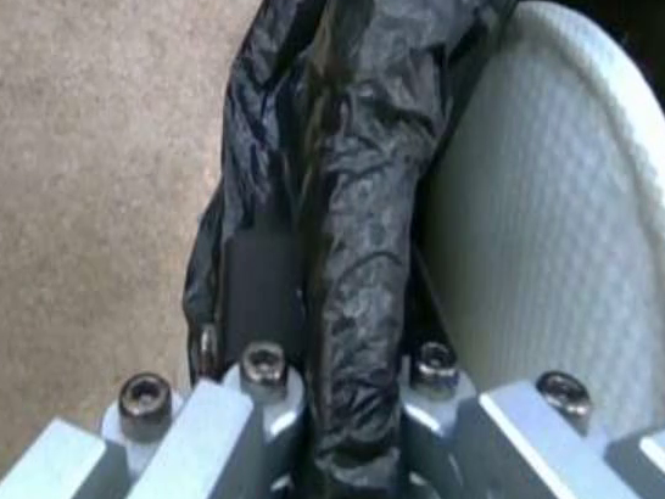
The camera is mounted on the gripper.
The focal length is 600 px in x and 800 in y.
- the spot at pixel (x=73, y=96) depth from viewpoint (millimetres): 457
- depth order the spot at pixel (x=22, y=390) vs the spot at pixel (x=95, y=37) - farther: spot at pixel (x=95, y=37)
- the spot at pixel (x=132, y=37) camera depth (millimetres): 499
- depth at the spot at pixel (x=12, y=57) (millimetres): 448
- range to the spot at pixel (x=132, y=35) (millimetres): 501
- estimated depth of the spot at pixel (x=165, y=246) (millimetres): 444
